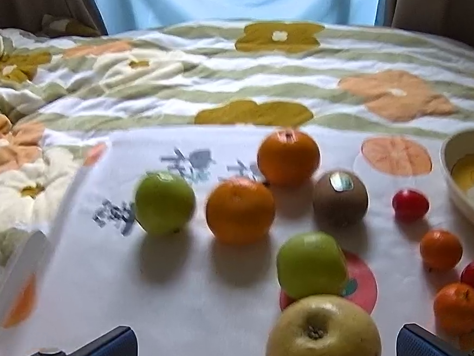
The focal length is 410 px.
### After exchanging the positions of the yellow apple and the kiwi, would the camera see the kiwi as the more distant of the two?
No.

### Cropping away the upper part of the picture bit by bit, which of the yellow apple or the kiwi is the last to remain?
The yellow apple.

